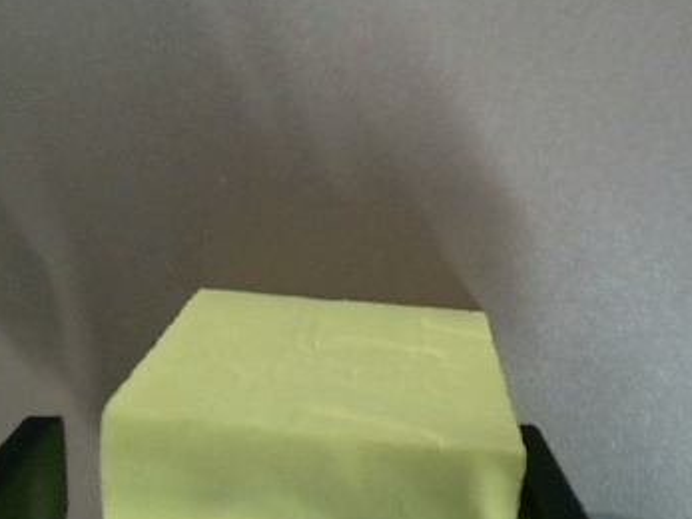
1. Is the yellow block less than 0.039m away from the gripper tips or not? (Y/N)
N
